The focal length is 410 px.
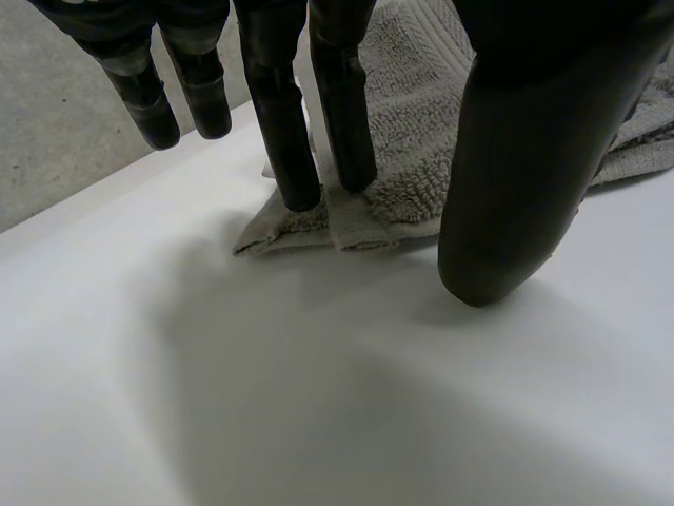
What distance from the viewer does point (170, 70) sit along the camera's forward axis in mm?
503

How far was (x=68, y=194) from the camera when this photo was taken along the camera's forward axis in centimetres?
46.0

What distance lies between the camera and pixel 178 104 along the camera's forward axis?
51.6cm

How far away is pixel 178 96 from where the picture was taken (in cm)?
51.6

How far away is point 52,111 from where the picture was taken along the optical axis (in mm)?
436

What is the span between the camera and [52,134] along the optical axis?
440mm

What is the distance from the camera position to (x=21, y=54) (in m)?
0.412

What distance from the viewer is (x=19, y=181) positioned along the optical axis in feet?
1.413

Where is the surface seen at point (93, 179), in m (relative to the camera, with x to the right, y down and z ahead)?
(-0.282, -0.089, 0.473)

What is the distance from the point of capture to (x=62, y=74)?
0.436 meters

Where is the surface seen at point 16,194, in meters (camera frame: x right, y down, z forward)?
(-0.338, -0.065, 0.431)
